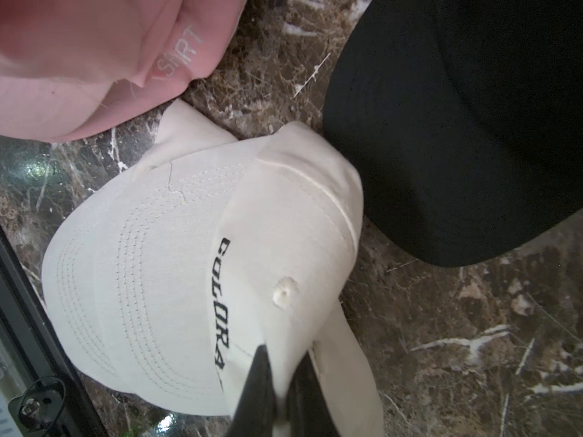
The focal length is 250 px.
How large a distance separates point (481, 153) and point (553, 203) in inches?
2.32

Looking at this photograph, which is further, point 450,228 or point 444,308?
point 444,308

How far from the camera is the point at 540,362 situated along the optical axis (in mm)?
191

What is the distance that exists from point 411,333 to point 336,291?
0.482 feet

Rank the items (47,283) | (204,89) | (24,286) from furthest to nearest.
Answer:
(24,286)
(47,283)
(204,89)

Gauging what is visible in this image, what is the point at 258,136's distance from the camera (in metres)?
0.178

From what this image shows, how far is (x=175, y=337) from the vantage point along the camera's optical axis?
163 millimetres

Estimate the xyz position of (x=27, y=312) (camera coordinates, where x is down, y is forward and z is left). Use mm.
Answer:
(86, 227, 258)

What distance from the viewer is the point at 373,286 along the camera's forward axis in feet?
0.627

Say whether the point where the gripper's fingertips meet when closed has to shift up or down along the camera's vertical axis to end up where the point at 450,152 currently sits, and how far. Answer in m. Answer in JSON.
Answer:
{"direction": "up", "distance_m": 0.086}

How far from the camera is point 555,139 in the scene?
125 mm

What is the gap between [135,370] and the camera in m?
0.162

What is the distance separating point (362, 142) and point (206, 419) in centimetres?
26.5

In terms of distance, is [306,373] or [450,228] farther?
[450,228]

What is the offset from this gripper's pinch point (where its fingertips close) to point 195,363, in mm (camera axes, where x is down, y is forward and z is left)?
(43, 71, 63)

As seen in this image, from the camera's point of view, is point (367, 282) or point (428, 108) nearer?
point (428, 108)

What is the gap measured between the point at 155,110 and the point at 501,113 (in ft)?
0.713

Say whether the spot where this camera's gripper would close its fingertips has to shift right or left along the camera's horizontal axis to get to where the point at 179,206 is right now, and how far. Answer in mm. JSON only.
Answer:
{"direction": "left", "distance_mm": 72}

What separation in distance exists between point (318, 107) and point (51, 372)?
0.344 metres

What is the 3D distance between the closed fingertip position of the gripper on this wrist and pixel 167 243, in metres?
0.109

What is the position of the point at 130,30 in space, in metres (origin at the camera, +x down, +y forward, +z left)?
(-0.082, 0.111, 0.076)

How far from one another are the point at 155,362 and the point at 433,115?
0.229 meters

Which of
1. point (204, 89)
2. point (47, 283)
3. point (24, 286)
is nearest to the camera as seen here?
point (204, 89)

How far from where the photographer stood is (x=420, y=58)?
0.140 metres

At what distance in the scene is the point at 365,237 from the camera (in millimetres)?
185

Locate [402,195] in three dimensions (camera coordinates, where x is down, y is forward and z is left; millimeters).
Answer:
(-13, 157, -69)

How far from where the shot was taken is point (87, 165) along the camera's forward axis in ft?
0.635
